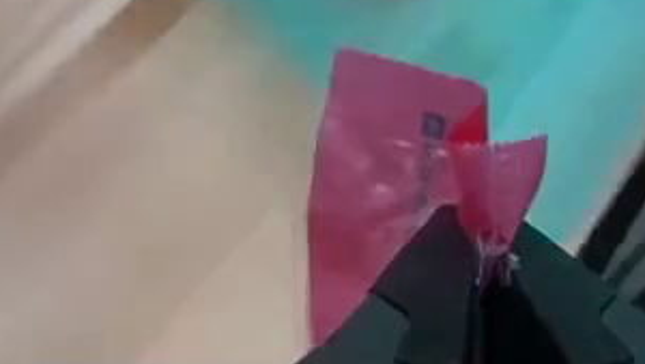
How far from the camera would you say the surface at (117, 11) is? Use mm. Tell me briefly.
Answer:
From where the picture was taken, the surface at (117, 11) is about 234 mm away.
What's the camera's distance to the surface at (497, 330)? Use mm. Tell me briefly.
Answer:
Along the camera's viewing axis, the surface at (497, 330) is 86 mm out.
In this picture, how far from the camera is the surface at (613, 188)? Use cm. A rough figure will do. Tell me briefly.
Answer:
The camera sees the surface at (613, 188) at a depth of 34 cm.
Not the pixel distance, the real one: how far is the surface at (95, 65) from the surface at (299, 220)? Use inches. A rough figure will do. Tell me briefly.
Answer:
The distance from the surface at (95, 65) to the surface at (299, 220) is 4 in.
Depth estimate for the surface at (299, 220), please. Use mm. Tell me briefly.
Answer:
The surface at (299, 220) lies at roughly 271 mm from the camera.
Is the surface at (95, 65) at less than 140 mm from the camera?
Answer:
nope
